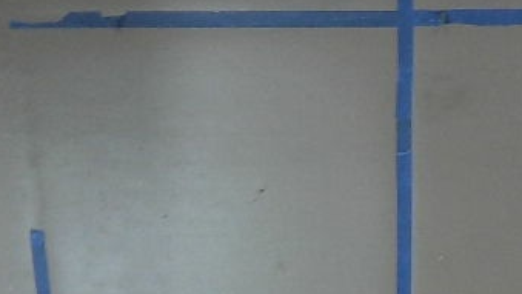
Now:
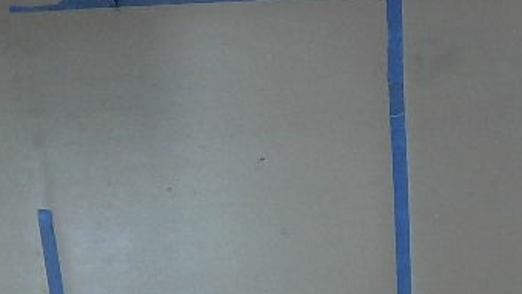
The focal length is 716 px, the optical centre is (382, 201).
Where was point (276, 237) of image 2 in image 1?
[272, 272]
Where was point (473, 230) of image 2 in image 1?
[477, 275]
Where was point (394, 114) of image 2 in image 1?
[401, 152]
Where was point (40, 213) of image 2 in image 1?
[32, 233]
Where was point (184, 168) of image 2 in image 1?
[180, 196]
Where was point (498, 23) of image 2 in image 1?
[513, 63]
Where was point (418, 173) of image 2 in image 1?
[422, 213]
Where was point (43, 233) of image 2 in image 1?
[35, 254]
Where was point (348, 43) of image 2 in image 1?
[356, 76]
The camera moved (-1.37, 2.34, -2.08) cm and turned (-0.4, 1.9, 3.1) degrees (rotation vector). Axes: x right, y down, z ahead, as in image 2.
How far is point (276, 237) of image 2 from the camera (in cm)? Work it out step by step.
Same point in image 1: (272, 272)
Lens distortion: small
With the camera's turn undone = (272, 272) rotated by (0.4, -1.9, -3.1) degrees = (252, 274)
Shift in y = 274 - 237 = 37 px
Pixels from centre = 274 - 201 = 73 px
Depth = (focal length × move down - pixels from centre × move ahead) / shift = (716 × 2.34 - 73 × (-2.08)) / 37 = (1675.44 - (-151.84)) / 37 = 1827.28 / 37 = 49.4 cm
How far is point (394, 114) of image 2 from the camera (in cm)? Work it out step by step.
Same point in image 1: (401, 152)
Lens distortion: small
With the camera's turn undone = (401, 152) rotated by (0.4, -1.9, -3.1) degrees = (374, 147)
Shift in y = 147 - 114 = 33 px
Pixels from centre = 147 - 201 = -54 px
Depth = (focal length × move down - pixels from centre × move ahead) / shift = (716 × 2.34 - (-54) × (-2.08)) / 33 = (1675.44 - 112.32) / 33 = 1563.12 / 33 = 47.4 cm
